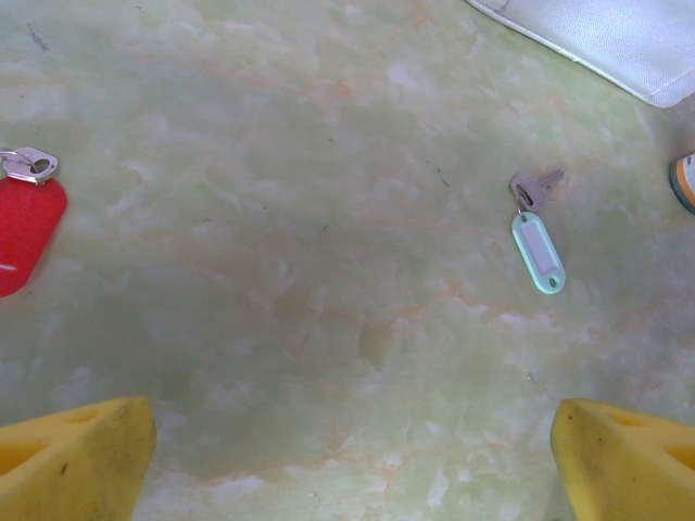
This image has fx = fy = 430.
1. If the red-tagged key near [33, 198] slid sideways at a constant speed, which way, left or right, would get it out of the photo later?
right
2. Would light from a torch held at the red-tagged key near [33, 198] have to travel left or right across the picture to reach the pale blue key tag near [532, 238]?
right
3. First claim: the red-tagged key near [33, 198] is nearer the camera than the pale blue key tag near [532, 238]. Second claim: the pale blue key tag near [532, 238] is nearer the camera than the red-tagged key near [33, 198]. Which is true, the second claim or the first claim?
the first claim
